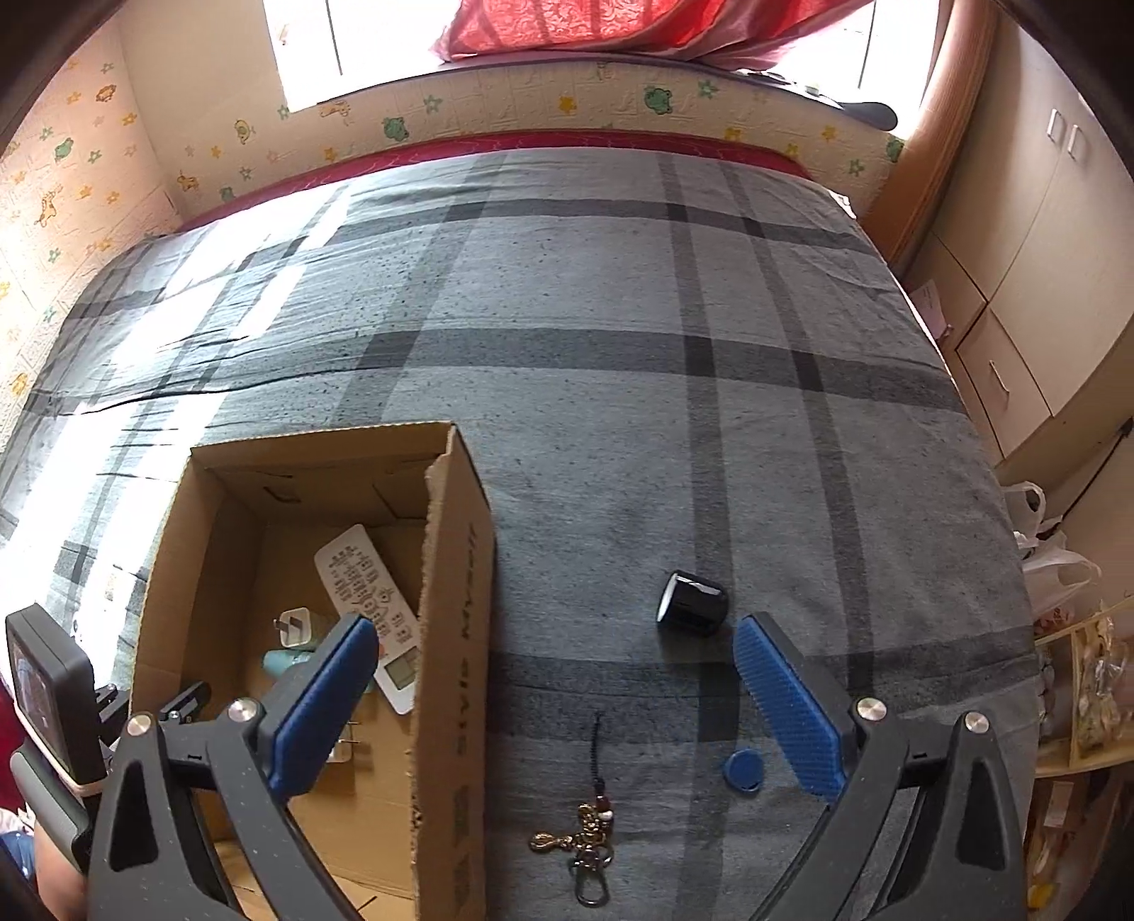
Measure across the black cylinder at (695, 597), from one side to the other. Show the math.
Actual size ≈ 3.3 cm
Edge pixels: (688, 630), (700, 576)
Size in the image = sqrt((700 - 688)^2 + (630 - 576)^2) = 55 px
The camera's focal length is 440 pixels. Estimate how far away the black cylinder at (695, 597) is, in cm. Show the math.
Depth = focal length * actual size / size in the image = 440 * 3.3 / 55 = 26.4 cm
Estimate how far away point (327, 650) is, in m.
0.087
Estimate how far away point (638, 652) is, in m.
0.263
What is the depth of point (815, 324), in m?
0.405
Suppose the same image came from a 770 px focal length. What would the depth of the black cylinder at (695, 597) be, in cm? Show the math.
Depth = focal length * actual size / size in the image = 770 * 3.3 / 55 = 46.2 cm
